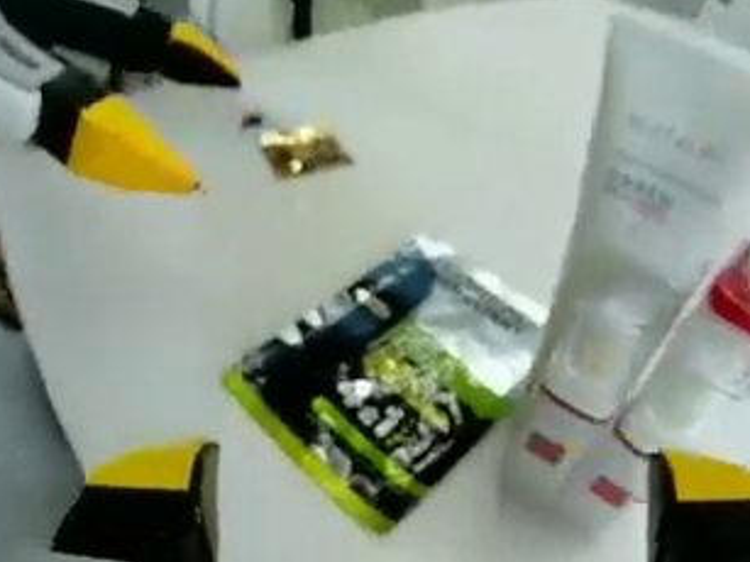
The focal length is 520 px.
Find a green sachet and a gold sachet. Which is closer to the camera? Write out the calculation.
Green sachet: pixel (394, 392), depth ≈ 24.3 cm
Gold sachet: pixel (301, 147), depth ≈ 41.7 cm
Compare the depths: 24.3 < 41.7
Answer: green sachet
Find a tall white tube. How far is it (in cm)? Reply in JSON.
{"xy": [655, 201], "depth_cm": 14.4}
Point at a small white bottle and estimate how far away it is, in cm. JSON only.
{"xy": [563, 423], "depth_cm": 15.8}
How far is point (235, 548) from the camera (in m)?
0.170
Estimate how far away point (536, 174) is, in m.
0.417
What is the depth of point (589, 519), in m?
0.172
